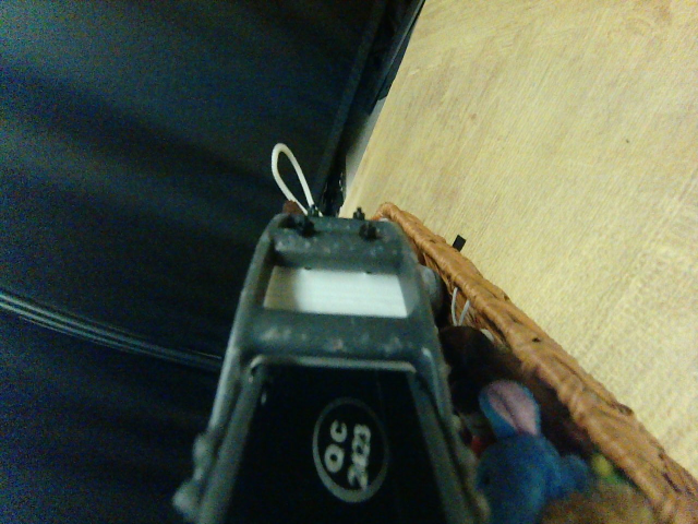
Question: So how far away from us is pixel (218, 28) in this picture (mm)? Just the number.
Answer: 537

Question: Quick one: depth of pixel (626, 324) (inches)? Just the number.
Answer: 5.3

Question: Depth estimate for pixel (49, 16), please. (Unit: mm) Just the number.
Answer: 480

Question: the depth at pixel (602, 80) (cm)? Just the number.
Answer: 18.5

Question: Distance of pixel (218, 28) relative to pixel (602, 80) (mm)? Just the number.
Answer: 555

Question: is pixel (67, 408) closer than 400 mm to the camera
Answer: No.

